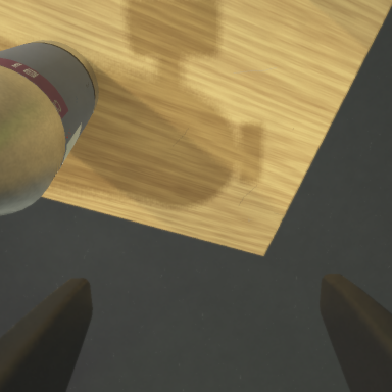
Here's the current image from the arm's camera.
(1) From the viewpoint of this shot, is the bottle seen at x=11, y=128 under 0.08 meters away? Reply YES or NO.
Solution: NO.
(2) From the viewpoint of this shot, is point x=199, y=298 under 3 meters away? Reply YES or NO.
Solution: YES.
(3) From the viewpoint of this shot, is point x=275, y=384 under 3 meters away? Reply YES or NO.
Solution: YES.
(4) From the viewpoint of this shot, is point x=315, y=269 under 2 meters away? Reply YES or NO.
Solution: YES.
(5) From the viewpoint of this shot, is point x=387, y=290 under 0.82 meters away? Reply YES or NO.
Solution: NO.
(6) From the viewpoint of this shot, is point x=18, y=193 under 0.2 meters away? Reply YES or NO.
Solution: YES.
